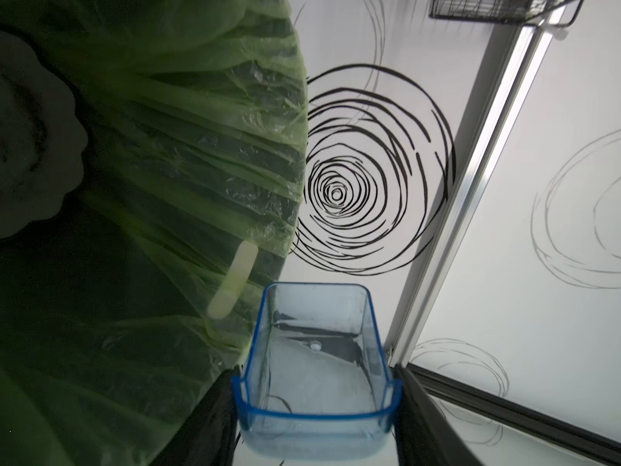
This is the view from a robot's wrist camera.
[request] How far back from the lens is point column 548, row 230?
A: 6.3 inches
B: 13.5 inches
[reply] B
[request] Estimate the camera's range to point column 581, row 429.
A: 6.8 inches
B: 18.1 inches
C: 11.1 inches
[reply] B
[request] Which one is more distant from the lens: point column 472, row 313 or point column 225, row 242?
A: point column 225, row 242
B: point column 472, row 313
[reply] B
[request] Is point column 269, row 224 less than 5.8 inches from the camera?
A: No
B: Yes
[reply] A
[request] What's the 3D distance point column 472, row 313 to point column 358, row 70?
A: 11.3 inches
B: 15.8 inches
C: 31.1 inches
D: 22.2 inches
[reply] B
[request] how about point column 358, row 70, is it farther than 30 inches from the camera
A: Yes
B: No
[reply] B
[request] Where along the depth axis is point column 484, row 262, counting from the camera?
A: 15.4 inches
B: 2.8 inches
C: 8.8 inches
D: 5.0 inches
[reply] A
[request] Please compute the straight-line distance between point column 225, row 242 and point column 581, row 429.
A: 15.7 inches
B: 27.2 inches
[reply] B
